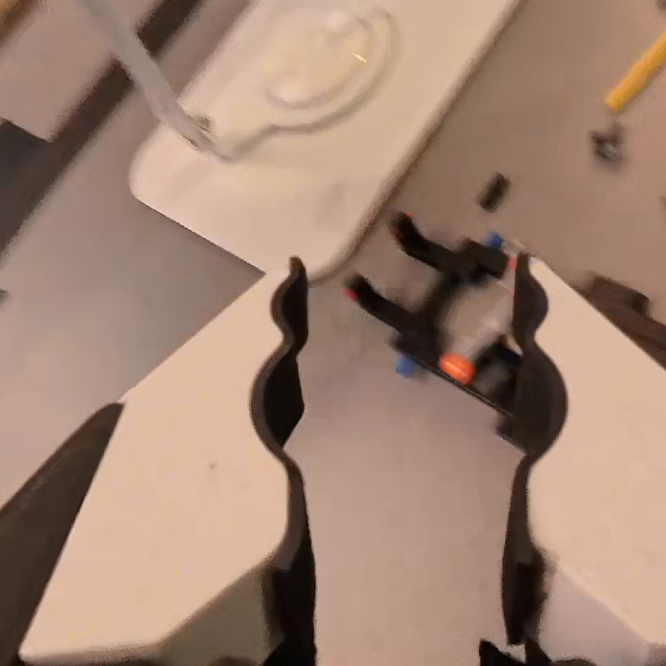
how much behind the yellow axle at (663, 48) is point (26, 343)
(Unit: millimetres) Number only.
Answer: 129
Depth-wise, which is further back, point (561, 108) or point (641, 597)?
Answer: point (561, 108)
Which one is farther, camera-wise: point (333, 345) or point (256, 592)?
Answer: point (333, 345)
Need depth of point (371, 223) from the camera. (Unit: millimetres) Number only.
Answer: 304
Need depth of point (605, 2) from the camera. (Unit: millimetres) Number only.
Answer: 288
How far apart are point (371, 223) and point (605, 2) in real space, point to point (millimetres)? Number only.
Answer: 151
How far is the yellow axle at (663, 48) located from point (26, 343) (millimetres)? Number only.
Answer: 361
